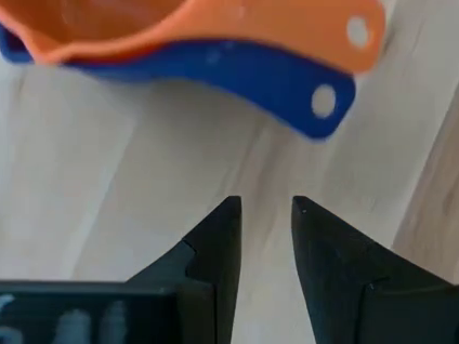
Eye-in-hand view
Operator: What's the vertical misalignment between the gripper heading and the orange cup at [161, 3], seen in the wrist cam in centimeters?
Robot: 6.5 cm up.
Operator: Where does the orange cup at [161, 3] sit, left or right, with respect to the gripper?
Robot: Left.
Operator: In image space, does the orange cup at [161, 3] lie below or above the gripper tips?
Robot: Above.
